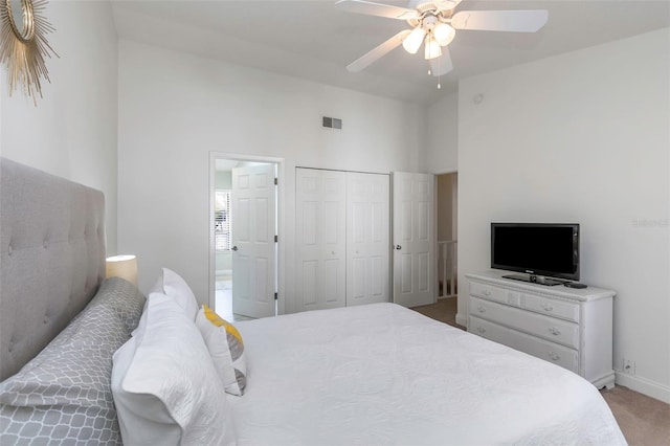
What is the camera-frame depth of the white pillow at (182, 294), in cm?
171.8
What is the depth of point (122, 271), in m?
2.04
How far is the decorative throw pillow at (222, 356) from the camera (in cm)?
142.8
